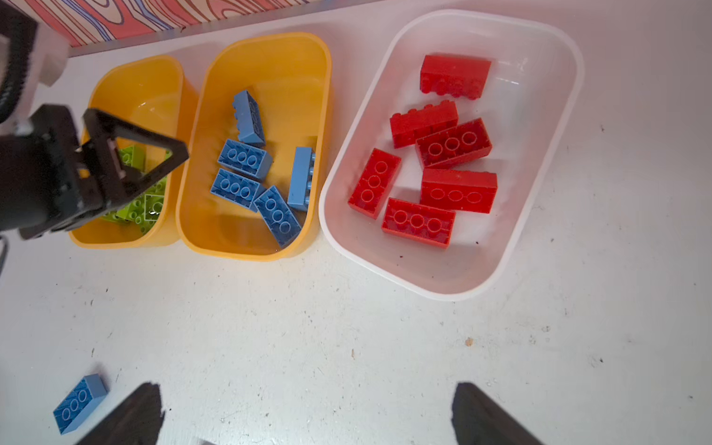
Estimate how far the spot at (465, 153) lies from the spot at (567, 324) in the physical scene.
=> about 165 mm
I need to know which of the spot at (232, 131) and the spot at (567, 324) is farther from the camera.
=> the spot at (232, 131)
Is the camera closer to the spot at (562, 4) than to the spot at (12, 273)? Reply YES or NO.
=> YES
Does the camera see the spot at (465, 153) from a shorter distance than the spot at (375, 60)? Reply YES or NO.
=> YES
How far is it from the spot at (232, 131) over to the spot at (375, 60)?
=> about 203 mm
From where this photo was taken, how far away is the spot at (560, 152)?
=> about 343 mm
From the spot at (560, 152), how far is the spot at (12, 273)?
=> about 776 mm
